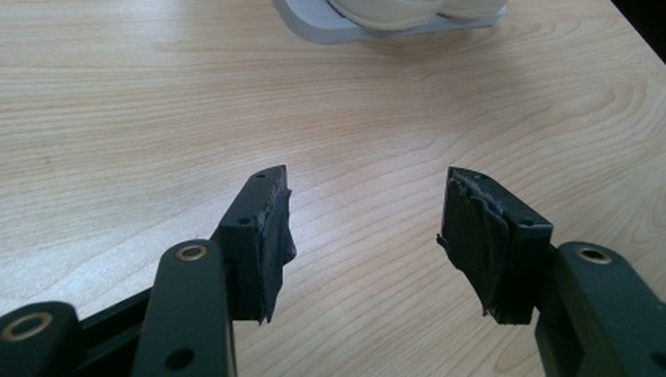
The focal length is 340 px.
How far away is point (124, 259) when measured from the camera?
5.22 inches

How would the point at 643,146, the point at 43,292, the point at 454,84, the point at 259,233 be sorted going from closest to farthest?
1. the point at 259,233
2. the point at 43,292
3. the point at 454,84
4. the point at 643,146

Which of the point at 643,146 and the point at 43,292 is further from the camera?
the point at 643,146

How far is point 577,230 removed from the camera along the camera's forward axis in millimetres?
248

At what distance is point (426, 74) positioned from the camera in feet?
0.845

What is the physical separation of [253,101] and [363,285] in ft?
0.373

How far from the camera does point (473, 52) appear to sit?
0.977 feet

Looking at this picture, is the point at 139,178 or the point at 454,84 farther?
the point at 454,84

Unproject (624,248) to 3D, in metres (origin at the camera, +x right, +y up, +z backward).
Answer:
(0.224, -0.046, -0.260)

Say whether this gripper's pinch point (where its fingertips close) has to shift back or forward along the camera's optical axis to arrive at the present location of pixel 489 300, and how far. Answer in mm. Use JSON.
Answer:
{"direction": "back", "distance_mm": 33}

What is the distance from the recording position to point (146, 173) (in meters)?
0.150

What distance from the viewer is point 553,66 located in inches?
13.63

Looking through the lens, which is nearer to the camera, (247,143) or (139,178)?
(139,178)

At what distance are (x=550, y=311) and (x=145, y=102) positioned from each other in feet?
0.582

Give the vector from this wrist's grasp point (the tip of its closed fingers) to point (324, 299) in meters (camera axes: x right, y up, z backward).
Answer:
(-0.014, -0.049, -0.045)

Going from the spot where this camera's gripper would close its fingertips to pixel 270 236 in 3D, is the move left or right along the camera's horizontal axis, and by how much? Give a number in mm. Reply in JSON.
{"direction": "left", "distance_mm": 25}

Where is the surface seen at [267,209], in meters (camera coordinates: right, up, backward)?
(-0.016, -0.005, -0.082)

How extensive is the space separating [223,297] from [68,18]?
0.607ft

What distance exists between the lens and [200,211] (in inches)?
5.97

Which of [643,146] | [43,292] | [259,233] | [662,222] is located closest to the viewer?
[259,233]

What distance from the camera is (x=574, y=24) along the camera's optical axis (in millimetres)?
417

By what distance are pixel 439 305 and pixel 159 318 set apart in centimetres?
15.3

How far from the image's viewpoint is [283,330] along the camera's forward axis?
144mm

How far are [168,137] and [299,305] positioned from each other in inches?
3.89

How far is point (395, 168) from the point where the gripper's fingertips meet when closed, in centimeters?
9.9

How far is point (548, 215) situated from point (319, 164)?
0.174 meters

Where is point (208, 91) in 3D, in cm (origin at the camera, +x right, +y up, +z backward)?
(-6.6, 5.1, -17.9)
